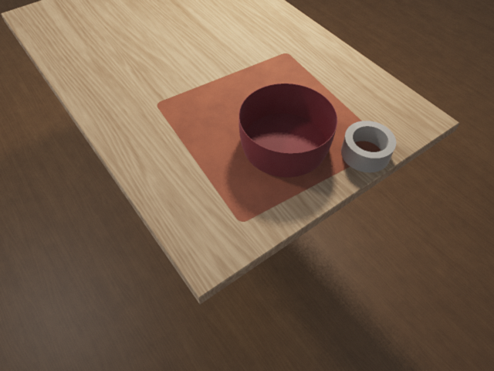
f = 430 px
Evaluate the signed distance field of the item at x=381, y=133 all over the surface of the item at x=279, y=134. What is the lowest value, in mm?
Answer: 24
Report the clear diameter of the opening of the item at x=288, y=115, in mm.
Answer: 205
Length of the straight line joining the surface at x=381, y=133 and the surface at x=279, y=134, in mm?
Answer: 224
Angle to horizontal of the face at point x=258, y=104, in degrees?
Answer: 86
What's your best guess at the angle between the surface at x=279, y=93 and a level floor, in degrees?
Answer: 88
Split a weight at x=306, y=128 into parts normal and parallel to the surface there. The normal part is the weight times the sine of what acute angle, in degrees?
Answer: 90
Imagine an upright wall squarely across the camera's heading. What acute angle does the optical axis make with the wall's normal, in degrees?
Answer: 54
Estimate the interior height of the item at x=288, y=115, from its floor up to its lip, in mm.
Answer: 85
